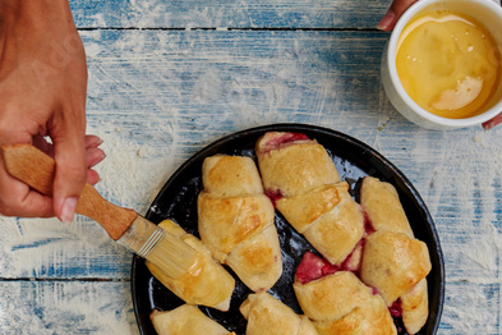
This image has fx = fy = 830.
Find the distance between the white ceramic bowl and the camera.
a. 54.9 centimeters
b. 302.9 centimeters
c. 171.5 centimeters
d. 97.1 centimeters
a
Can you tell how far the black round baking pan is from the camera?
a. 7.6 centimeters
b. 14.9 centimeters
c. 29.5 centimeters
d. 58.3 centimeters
d
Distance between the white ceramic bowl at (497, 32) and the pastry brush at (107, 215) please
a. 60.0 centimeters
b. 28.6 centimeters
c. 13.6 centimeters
b
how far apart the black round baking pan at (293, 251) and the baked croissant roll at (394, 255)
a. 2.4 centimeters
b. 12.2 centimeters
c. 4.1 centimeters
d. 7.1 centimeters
d
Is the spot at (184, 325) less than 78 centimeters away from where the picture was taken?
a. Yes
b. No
a
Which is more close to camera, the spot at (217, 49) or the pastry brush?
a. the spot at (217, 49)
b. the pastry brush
b
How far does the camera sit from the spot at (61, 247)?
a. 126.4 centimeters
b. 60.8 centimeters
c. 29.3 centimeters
b
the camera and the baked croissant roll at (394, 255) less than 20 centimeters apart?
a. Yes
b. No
b
